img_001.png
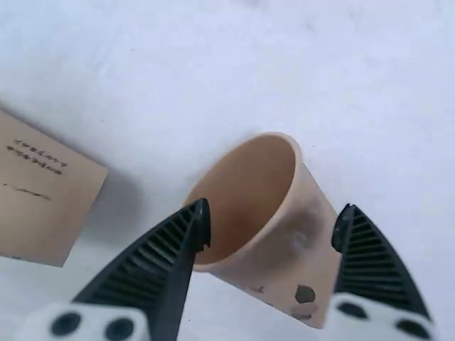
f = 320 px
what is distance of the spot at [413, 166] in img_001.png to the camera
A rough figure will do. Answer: Roughly 178 millimetres.
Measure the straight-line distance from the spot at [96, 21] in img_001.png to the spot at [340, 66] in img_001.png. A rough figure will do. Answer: Roughly 123 millimetres.
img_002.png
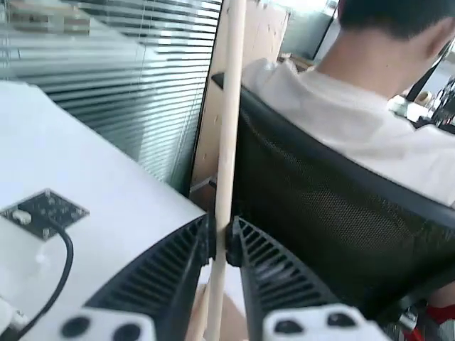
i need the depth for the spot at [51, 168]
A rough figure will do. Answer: The camera is 439 millimetres from the spot at [51, 168].
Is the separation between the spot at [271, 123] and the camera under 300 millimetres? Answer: no
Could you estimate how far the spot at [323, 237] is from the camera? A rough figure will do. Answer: The spot at [323, 237] sits about 508 millimetres away.
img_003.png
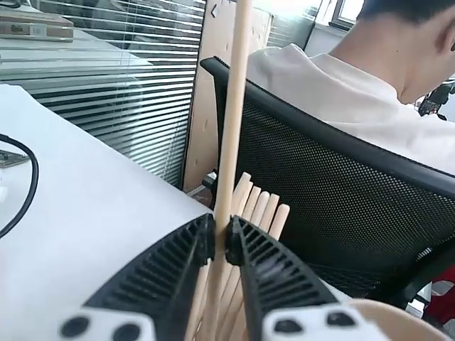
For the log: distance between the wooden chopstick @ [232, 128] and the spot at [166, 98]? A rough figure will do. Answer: ~1005 millimetres
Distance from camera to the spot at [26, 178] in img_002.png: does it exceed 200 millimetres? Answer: yes
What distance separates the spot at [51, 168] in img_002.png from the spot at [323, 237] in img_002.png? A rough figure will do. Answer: It's about 411 millimetres.
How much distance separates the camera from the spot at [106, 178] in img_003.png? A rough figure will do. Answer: I'd say 434 millimetres.
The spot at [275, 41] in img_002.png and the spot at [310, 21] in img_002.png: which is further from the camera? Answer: The spot at [310, 21] in img_002.png is the farther one.
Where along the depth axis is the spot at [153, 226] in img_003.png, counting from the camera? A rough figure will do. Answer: It's roughly 385 millimetres from the lens.
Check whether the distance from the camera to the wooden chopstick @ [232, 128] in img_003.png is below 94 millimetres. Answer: no
